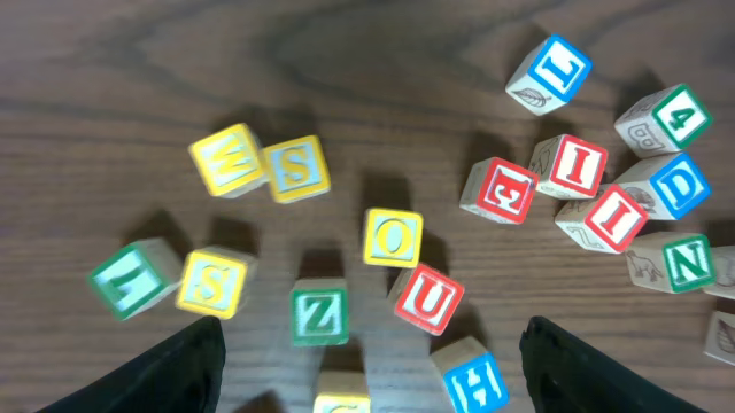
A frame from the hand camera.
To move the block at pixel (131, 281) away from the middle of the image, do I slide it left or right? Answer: left
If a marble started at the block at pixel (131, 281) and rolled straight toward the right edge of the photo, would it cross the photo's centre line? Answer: yes
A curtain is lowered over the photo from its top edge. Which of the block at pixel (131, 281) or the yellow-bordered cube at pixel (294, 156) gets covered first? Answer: the yellow-bordered cube
